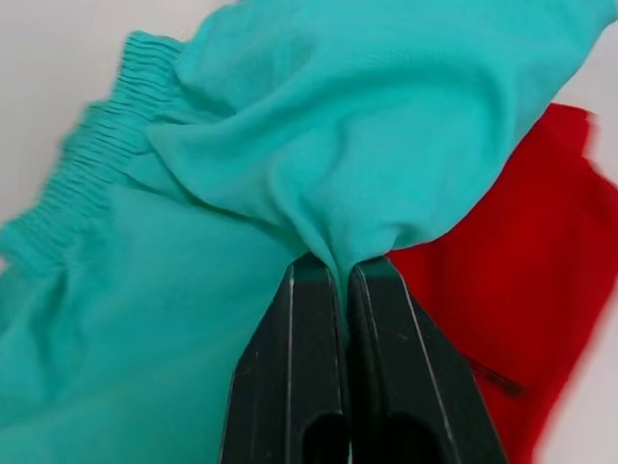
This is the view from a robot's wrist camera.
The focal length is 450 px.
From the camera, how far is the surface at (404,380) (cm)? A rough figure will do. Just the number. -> 6
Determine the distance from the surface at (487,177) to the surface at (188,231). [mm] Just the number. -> 85
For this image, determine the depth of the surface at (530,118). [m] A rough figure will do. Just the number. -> 0.13
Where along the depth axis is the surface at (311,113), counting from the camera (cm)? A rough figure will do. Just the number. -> 12
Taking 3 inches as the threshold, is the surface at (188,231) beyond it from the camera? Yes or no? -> yes
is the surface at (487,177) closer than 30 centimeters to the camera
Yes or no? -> yes
